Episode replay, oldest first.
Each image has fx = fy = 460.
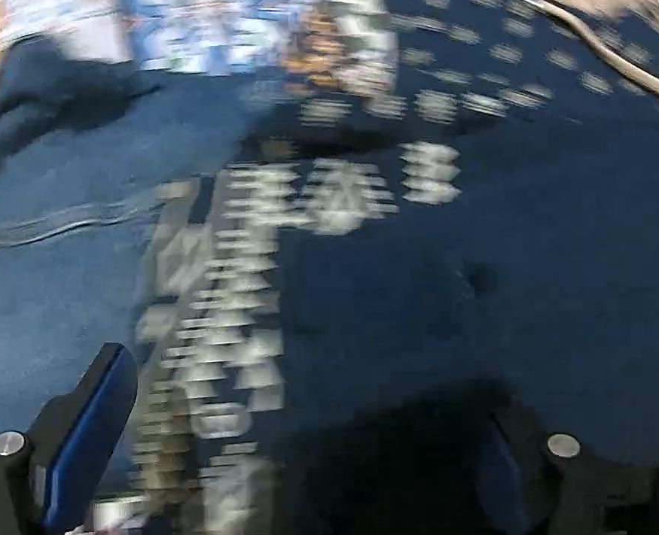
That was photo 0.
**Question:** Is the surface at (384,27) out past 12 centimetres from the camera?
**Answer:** yes

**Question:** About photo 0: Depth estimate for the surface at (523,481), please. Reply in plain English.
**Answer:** The distance between the lens and the surface at (523,481) is 7.1 centimetres.

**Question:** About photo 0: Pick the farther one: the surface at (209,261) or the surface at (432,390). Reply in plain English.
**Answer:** Between the surface at (209,261) and the surface at (432,390), the greater distance from the camera belongs to the surface at (209,261).

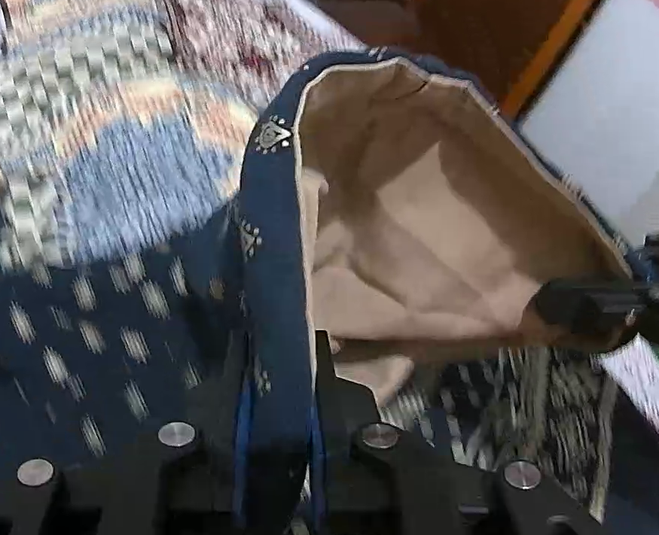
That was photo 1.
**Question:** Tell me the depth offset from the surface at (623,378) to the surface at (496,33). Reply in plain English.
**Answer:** Along the optical axis, the surface at (496,33) lies beyond the surface at (623,378) by 143.8 centimetres.

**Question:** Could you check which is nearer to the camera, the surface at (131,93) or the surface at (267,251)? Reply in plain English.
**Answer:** Out of the surface at (131,93) and the surface at (267,251), closest to the camera is the surface at (267,251).

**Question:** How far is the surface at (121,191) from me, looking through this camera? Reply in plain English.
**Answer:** The camera sees the surface at (121,191) at a depth of 28.4 centimetres.

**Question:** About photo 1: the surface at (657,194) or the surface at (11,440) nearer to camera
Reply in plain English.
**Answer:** Between the surface at (657,194) and the surface at (11,440), the lens is nearest to the surface at (11,440).

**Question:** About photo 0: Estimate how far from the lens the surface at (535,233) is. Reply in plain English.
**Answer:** The depth of the surface at (535,233) is 15.1 centimetres.

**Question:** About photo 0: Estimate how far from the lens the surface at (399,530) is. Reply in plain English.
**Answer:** From the look of it, the surface at (399,530) is 11.9 centimetres from the camera.

